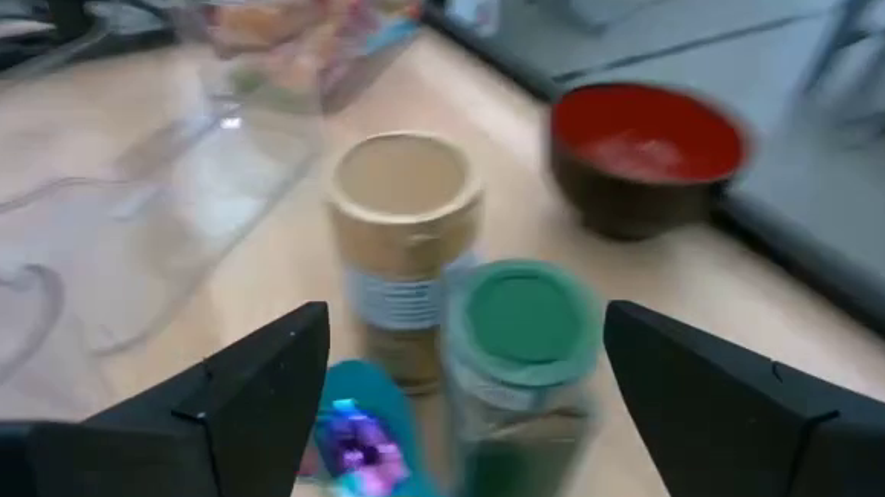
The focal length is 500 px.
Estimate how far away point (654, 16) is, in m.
2.94
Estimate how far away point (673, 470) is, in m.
0.08
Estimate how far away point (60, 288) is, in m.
0.30
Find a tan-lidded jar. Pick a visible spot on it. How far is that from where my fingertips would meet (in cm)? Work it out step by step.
Where the fingertips would meet: pixel (466, 320), depth ≈ 10.9 cm
Tan-lidded jar: pixel (404, 193), depth ≈ 19.3 cm
Ahead = object depth - fingertip depth = 19.3 - 10.9 = 8.4 cm
Right of the fingertips ≈ -1.6 cm
Down from the fingertips ≈ -3.5 cm
Straight-line distance = √(ahead² + right² + down²) = √(8.4² + (-1.6)² + (-3.5)²) = 9.2 cm
